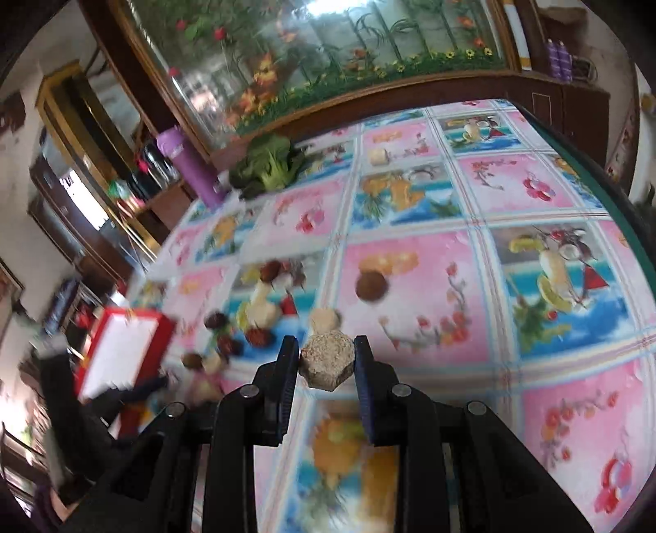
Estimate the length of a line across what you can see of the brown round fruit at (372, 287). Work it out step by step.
Real size ≈ 2.4 cm
Edge pixels: (372, 271), (372, 301)
Size in the image = 301 - 271 = 30 px
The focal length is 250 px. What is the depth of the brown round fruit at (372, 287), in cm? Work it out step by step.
Depth = focal length × real size / size in the image = 250 × 2.4 / 30 = 20.0 cm
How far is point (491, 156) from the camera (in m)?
0.263
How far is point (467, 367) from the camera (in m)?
0.139
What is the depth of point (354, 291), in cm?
21.8
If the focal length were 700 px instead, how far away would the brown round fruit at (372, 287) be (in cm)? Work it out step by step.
Depth = focal length × real size / size in the image = 700 × 2.4 / 30 = 56.0 cm
